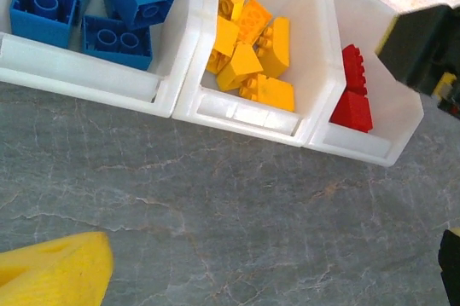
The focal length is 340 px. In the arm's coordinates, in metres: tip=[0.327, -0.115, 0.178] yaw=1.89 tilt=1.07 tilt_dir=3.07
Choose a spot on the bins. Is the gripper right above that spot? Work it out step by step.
Bins: at (247, 118)
Spot straight below the gripper: (130, 280)
Gap right in the image ≈ 0.060 m
Gap up in the image ≈ 0.118 m
Image right, in the arm's axes = (cos(yaw), sin(yaw)) = (cos(1.89), sin(1.89)) = (-0.314, 0.949)
Image up, in the arm's axes = (-sin(yaw), cos(yaw)) = (-0.949, -0.314)
Move = gap right · image right + gap up · image up = 0.060 · (-0.314, 0.949) + 0.118 · (-0.949, -0.314) = (-0.131, 0.020) m
Goal = tip + move = (0.327, -0.115) + (-0.131, 0.020) = (0.196, -0.095) m
Length of the move = √((-0.131)² + 0.020²) = 0.133 m
Lined up (within 0.02 m)? 0.133 ≥ 0.02, so no
